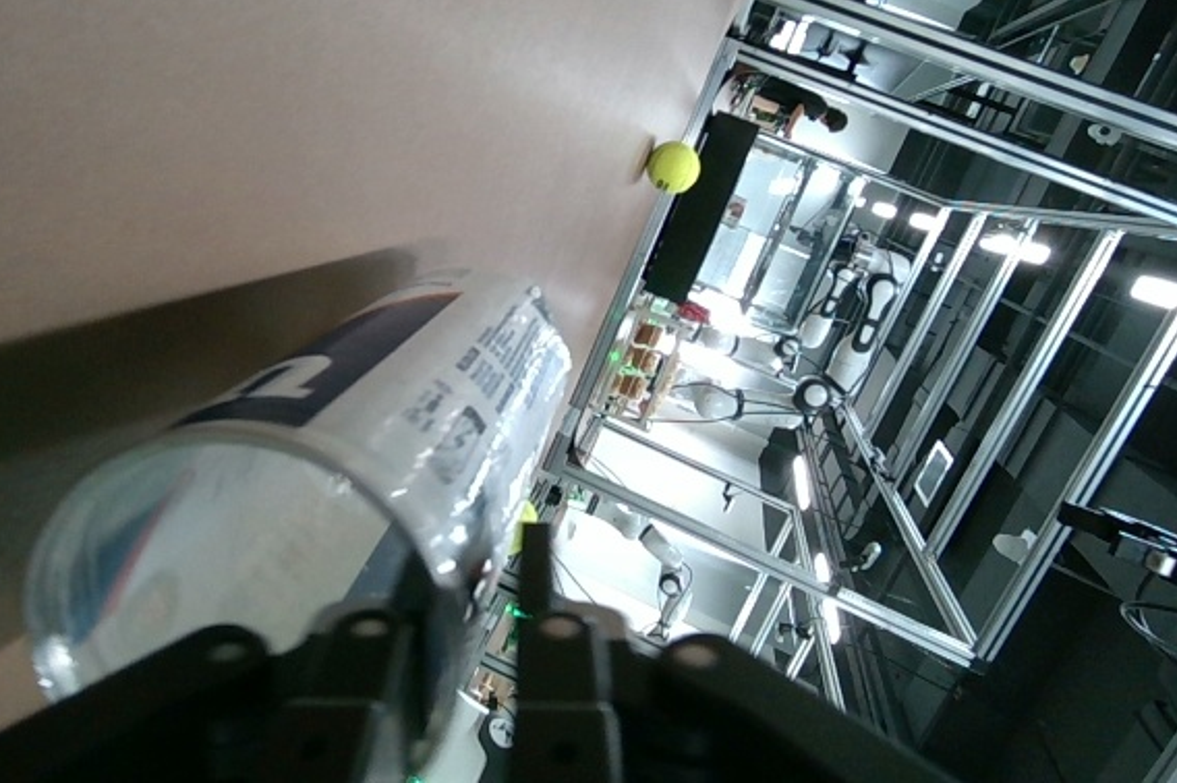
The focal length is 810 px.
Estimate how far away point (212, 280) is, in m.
0.187
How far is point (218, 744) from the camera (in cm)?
10.6
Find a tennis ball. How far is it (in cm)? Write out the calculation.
Position in the image: (670, 166)
Edges: (655, 185), (691, 150)
Span in the image = sqrt((691 - 655)^2 + (185 - 150)^2) = 50 px
Real span ≈ 6.2 cm
Depth = focal length * real span / span in the image = 810 * 6.2 / 50 = 100.4 cm
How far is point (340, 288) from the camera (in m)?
0.260
